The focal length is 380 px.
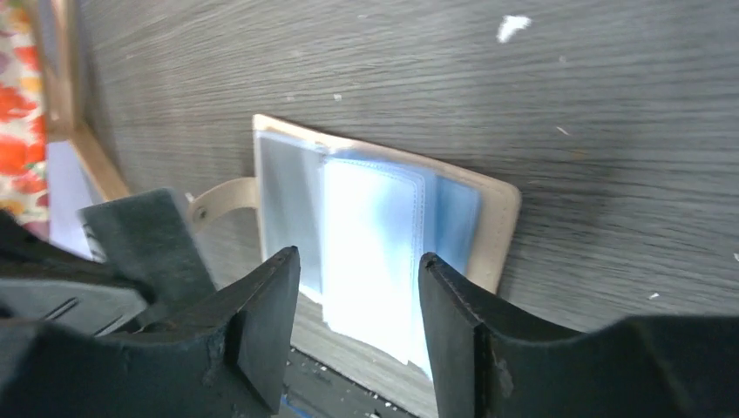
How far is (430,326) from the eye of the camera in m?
0.120

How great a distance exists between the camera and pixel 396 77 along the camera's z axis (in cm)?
15.3

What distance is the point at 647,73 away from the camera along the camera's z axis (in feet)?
0.334

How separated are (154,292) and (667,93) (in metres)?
0.220

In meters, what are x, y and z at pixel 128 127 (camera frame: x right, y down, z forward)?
(-0.225, -0.082, 0.356)

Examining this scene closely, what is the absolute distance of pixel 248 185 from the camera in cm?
24.3

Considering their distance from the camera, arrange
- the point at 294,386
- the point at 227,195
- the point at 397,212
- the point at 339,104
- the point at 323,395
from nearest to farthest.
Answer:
the point at 397,212 < the point at 339,104 < the point at 227,195 < the point at 323,395 < the point at 294,386

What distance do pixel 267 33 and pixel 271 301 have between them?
15.0 centimetres

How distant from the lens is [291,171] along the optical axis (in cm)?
20.3

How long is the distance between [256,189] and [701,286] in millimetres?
214

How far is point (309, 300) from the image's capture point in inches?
9.58

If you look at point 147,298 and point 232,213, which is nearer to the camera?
point 147,298

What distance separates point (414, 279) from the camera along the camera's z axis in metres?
0.163

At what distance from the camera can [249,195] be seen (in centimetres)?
24.5

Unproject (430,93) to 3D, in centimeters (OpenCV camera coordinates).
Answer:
(2.5, -4.6, 14.6)

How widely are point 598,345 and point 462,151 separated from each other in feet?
0.362

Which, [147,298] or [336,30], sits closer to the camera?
[336,30]

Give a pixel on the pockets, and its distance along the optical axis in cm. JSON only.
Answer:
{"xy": [376, 218], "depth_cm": 16.4}
